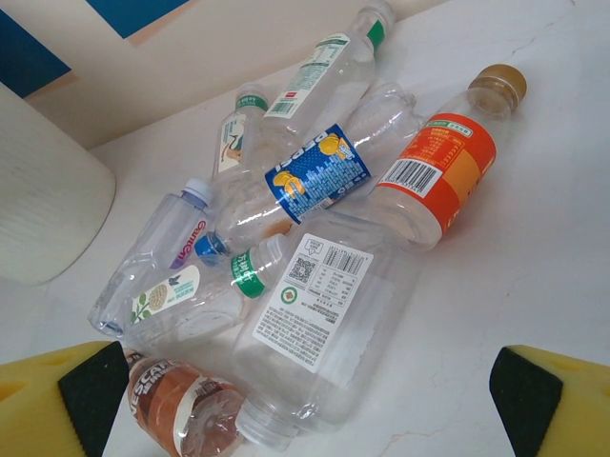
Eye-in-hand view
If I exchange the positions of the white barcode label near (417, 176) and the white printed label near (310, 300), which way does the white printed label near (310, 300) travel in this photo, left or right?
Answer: Right.
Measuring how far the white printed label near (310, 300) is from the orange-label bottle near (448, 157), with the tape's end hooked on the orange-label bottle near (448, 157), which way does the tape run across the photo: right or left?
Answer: Left.
